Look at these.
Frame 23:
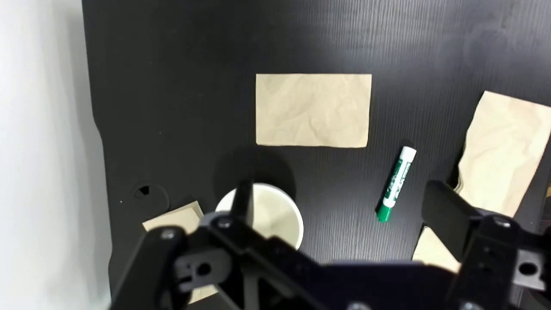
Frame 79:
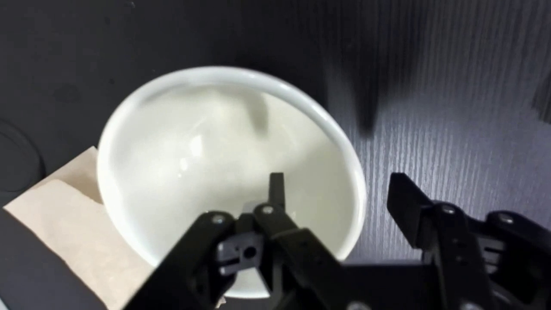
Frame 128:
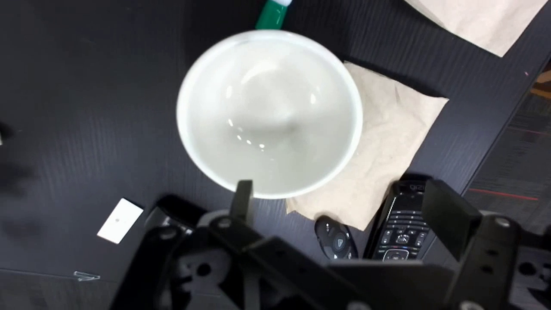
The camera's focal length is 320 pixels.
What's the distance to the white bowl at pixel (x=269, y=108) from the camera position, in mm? 282 millimetres
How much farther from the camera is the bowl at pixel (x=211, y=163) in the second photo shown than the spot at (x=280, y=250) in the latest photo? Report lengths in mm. 103 millimetres
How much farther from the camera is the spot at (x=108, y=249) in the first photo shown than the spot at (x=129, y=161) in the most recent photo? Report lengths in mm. 375 millimetres
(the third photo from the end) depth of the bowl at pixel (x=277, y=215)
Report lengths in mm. 496 millimetres
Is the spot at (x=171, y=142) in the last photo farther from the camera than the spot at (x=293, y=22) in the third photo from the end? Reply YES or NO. NO
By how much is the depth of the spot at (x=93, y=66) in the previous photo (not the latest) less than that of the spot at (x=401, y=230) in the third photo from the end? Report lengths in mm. 309 millimetres
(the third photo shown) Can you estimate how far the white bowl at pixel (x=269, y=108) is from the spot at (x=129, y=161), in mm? 151 millimetres
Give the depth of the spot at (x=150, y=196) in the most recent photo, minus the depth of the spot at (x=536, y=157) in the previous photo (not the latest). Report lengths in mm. 150 millimetres
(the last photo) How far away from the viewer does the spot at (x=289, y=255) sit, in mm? 90 millimetres
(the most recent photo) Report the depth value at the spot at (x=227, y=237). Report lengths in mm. 107 millimetres
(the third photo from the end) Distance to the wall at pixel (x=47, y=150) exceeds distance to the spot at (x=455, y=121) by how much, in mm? 69 millimetres
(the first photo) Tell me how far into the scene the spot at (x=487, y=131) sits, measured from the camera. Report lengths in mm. 451 millimetres
